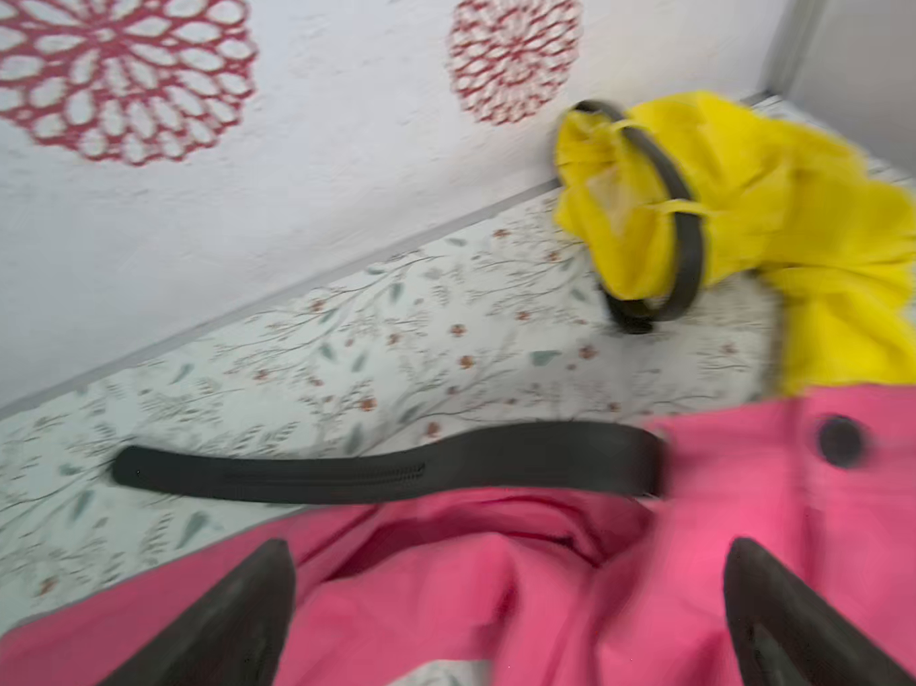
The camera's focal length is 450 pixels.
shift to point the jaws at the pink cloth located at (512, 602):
Left 1 millimeter, then down 225 millimeters.
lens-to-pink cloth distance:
313 millimeters.
